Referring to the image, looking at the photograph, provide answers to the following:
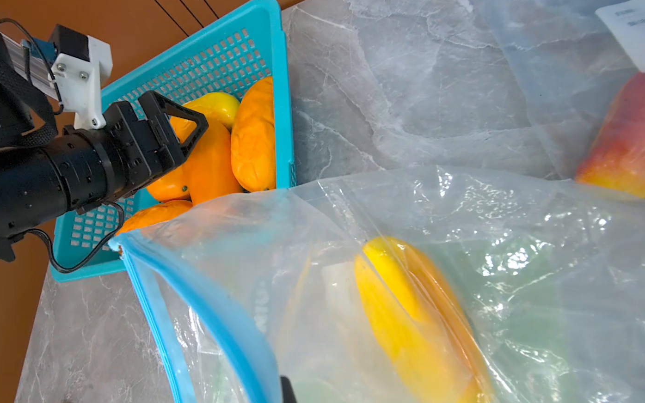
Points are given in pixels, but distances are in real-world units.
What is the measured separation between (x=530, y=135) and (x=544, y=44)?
0.088 m

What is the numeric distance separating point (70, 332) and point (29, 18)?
0.513 m

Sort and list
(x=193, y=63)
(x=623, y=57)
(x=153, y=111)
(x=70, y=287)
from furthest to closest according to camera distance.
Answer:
(x=70, y=287) > (x=193, y=63) > (x=623, y=57) > (x=153, y=111)

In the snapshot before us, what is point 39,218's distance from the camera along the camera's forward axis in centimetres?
19.6

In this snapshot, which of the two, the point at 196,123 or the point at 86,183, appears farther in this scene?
the point at 196,123

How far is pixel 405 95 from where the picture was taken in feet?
1.214

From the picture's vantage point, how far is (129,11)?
1.608 feet

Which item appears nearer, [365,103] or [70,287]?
[365,103]

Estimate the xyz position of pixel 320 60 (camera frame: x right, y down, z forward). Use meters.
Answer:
(-0.007, -0.175, 0.429)

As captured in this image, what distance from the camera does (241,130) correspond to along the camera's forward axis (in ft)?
1.164

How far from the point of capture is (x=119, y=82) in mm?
411

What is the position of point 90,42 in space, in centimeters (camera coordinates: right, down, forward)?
(-21.3, -13.6, 26.1)

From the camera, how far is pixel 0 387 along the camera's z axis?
1.523ft

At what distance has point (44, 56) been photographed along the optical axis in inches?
9.20

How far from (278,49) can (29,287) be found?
64.5 centimetres

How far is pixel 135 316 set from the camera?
412 millimetres

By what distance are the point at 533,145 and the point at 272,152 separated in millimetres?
241
